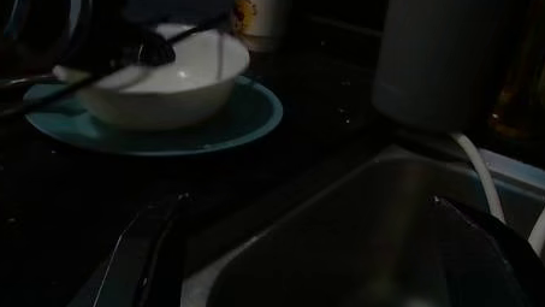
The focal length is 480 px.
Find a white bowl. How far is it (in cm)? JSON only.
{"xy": [175, 95], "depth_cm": 34.0}
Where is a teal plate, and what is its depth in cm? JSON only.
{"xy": [253, 112], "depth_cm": 44.0}
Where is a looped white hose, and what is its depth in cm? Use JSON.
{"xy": [493, 200], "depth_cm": 44.8}
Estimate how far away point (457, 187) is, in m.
0.469
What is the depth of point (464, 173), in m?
0.465
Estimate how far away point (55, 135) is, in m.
0.350
